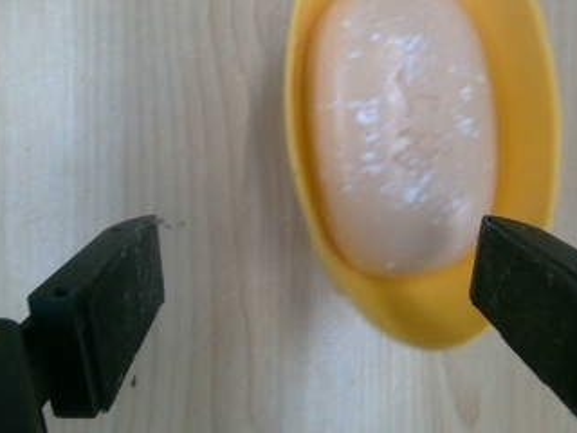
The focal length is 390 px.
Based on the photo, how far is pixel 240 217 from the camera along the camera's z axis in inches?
6.32

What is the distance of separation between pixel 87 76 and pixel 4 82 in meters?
0.033

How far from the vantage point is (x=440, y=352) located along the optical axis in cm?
16.7

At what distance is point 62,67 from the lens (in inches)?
6.13

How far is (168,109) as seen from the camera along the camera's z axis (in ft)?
0.516

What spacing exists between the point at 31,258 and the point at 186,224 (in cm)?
6.5

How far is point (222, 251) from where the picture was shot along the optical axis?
0.529 ft

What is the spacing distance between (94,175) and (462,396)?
0.180 m

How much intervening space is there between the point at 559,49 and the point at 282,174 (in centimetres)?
12.7

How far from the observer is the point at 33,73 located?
6.12 inches

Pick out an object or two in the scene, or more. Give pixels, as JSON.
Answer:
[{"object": "pale peach soap bar", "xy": [401, 136]}]

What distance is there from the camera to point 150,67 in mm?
156

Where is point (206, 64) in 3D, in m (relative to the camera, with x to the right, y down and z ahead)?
(-0.033, -0.061, 0.157)

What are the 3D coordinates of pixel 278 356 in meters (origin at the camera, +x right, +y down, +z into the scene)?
(-0.004, 0.059, 0.164)

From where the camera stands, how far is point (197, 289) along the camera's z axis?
6.37 inches
